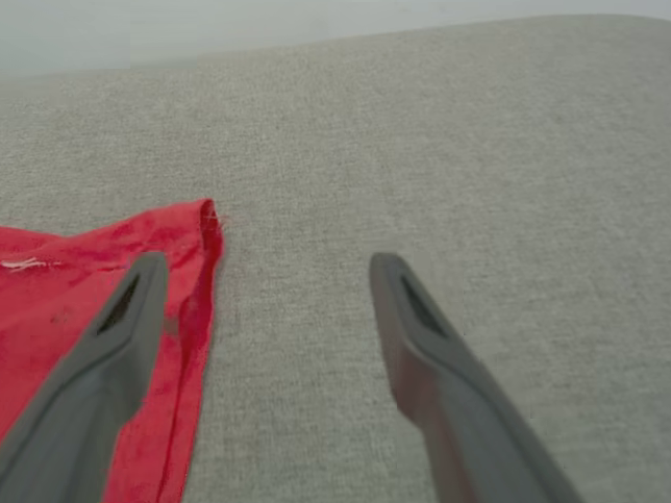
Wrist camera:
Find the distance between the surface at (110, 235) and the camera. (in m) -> 0.195 m
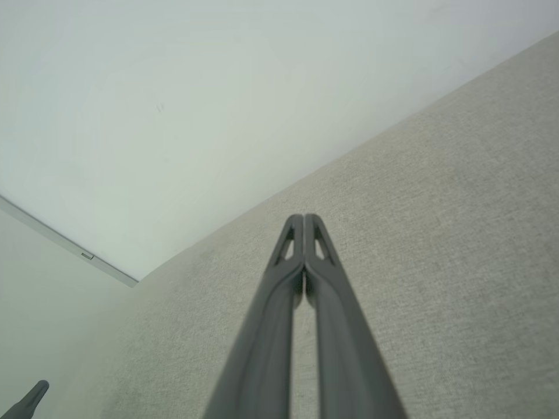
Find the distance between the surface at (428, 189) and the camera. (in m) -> 0.264 m
